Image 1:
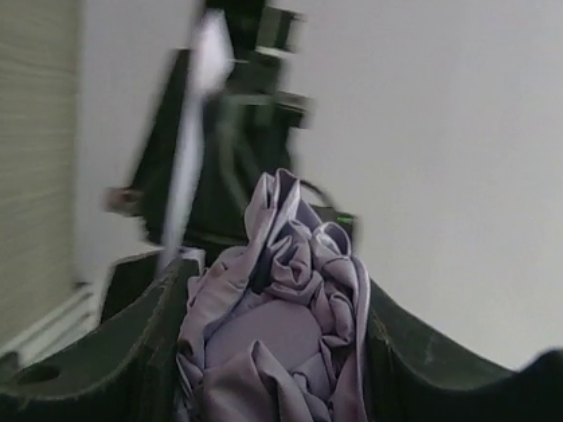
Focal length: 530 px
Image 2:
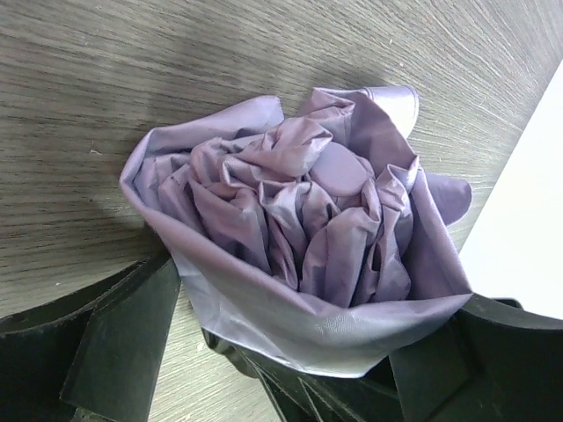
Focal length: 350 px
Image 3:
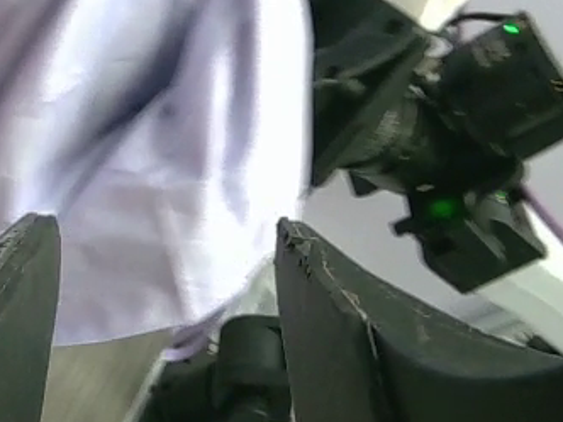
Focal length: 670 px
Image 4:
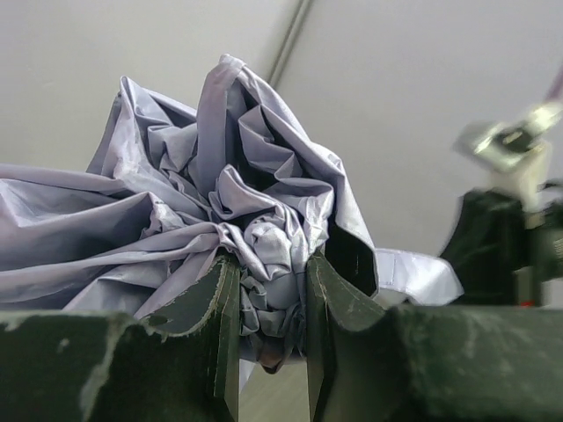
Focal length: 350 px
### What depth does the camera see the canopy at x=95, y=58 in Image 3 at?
18.7 centimeters.

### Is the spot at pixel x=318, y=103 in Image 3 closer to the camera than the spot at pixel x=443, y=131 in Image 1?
Yes.

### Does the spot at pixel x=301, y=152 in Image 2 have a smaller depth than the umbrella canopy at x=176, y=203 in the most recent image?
Yes.

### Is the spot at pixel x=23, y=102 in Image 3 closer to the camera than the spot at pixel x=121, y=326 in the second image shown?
No.

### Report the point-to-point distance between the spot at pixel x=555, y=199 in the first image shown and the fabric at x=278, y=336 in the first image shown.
73.9 centimeters.

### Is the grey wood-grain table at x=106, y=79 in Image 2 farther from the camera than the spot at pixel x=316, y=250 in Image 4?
No.

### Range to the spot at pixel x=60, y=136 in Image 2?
10.3 centimeters.

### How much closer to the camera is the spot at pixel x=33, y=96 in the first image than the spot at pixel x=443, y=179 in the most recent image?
15.3 centimeters.

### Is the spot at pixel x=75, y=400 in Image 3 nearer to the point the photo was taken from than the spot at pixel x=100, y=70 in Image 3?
No.

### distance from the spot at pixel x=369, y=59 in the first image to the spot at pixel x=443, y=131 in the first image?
13.8 centimeters.

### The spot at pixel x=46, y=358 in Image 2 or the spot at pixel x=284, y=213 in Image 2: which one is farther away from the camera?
The spot at pixel x=284, y=213 in Image 2.

